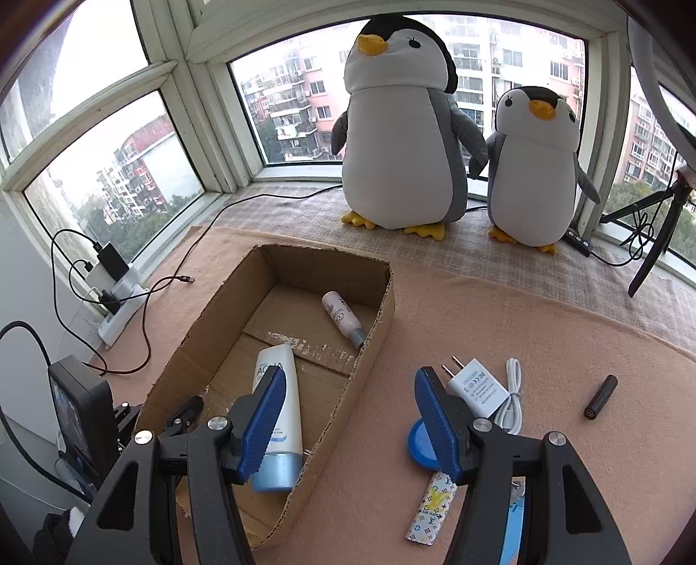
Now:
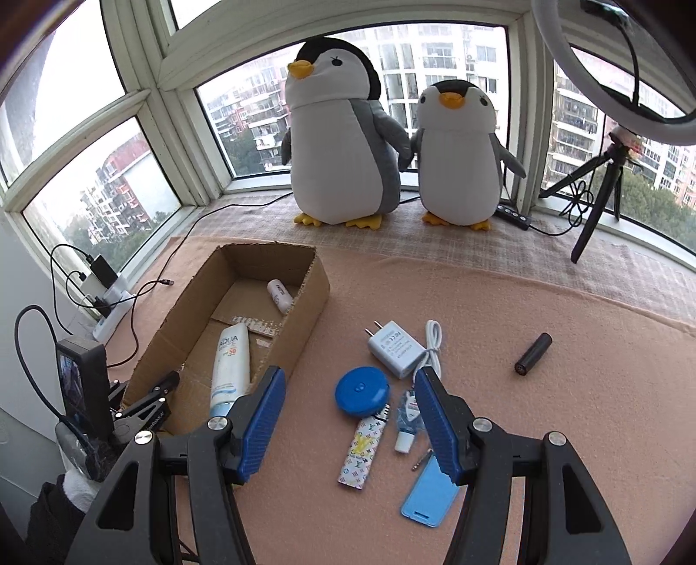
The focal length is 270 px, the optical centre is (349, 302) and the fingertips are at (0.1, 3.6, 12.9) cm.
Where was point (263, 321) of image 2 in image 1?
[312, 345]
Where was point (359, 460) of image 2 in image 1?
[433, 516]
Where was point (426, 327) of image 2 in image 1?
[508, 367]
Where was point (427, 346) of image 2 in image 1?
[509, 389]
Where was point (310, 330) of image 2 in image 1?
[373, 360]
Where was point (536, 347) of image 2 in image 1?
[604, 390]
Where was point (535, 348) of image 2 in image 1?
[604, 392]
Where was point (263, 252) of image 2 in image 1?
[316, 259]
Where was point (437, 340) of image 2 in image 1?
[518, 382]
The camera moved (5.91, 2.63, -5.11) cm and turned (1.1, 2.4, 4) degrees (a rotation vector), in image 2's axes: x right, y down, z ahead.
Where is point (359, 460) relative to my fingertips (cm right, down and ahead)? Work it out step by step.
Match in image 1: (433, 516)
Lens distortion: too large to triangulate
Depth ≈ 19.8 cm
Right of the camera ≈ 0.9 cm
Down from the camera ≈ 13.3 cm
Offset = (right, down, depth) - fingertips = (0.9, 13.3, 19.8) - (0.1, 3.6, 12.9) = (0.8, 9.7, 6.9) cm
Is that point where the fingertips would close? no
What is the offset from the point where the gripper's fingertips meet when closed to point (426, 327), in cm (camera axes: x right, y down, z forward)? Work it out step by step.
Match in image 1: (508, 367)
Lens distortion: too large to triangulate
Depth ≈ 25.8 cm
Right of the camera ≈ 7.7 cm
Down from the camera ≈ 2.5 cm
Offset = (right, down, depth) - fingertips = (7.7, 2.5, 25.8) - (0.1, 3.6, 12.9) = (7.6, -1.1, 12.9) cm
Is that point where the fingertips would close? no
